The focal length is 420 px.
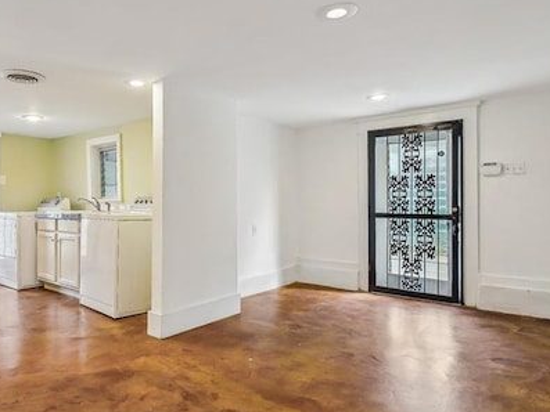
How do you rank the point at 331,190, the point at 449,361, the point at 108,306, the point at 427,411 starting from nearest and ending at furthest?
the point at 427,411 → the point at 449,361 → the point at 108,306 → the point at 331,190

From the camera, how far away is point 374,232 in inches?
207

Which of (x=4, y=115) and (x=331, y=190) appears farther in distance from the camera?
(x=331, y=190)

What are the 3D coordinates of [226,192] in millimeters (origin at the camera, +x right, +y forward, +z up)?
(-480, 3979, 125)

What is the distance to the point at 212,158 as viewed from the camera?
3832 mm

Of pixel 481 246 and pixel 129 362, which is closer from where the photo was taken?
pixel 129 362

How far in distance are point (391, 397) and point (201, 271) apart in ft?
6.09

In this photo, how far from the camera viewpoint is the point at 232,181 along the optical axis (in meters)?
4.05

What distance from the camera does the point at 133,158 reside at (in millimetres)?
5083

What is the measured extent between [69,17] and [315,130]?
3.91m

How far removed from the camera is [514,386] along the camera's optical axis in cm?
273

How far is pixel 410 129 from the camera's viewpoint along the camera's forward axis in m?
4.97

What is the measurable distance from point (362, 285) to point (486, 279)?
1.31 meters

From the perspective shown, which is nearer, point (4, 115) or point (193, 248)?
point (193, 248)

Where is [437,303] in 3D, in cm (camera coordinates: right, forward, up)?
(170, 480, -105)

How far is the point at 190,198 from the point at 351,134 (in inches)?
102

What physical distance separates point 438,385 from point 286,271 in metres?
3.04

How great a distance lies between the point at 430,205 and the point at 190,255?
110 inches

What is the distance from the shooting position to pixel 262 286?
5.11 meters

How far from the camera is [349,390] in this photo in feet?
8.32

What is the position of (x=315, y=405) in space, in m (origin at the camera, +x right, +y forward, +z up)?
(0.21, 2.32, -1.09)

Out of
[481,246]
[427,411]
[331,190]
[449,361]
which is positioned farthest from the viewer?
[331,190]

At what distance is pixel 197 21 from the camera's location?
229 cm
